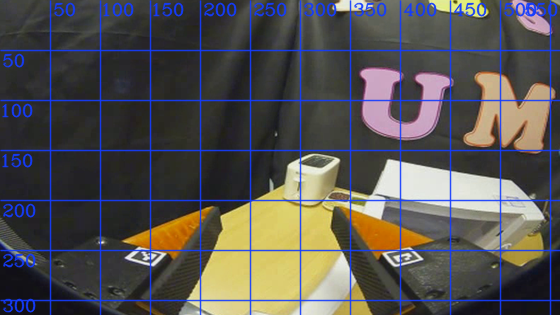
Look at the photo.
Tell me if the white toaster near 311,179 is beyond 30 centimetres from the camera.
Yes
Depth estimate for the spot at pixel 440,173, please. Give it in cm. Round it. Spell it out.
Forty-six centimetres
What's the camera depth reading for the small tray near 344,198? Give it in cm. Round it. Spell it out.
Seventy-seven centimetres
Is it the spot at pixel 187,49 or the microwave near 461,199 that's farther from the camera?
The spot at pixel 187,49
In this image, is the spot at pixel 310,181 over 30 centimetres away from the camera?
Yes
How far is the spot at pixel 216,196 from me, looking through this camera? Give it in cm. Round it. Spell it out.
Eighty-three centimetres
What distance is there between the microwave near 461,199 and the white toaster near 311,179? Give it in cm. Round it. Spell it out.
Forty-two centimetres
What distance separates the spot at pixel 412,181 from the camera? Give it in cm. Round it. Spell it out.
Forty-one centimetres
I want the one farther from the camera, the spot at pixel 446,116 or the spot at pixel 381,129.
The spot at pixel 381,129
